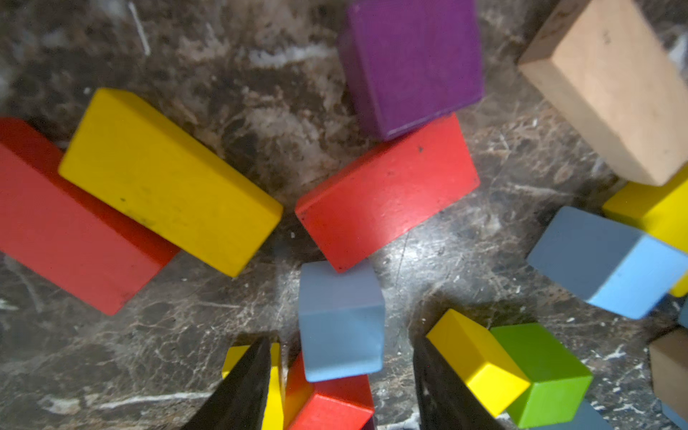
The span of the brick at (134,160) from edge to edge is 30 millimetres.
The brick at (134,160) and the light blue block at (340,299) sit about 75 millimetres from each other.
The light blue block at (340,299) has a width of 29 millimetres.
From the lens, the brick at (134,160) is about 71 millimetres away.
